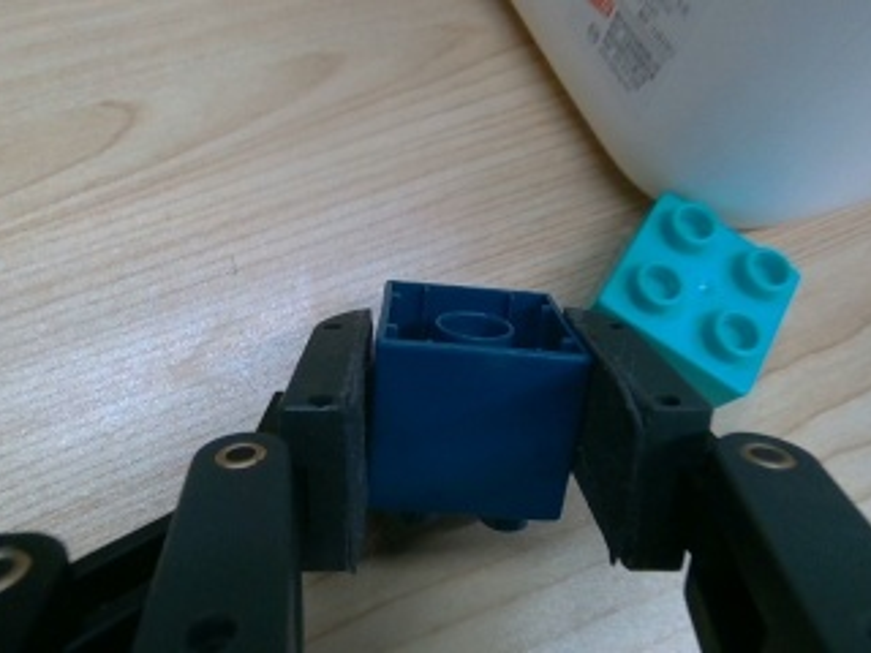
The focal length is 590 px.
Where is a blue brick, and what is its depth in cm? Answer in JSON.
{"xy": [698, 289], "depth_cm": 11.2}
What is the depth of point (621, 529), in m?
0.074
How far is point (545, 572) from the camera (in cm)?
10.8
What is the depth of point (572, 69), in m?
0.130
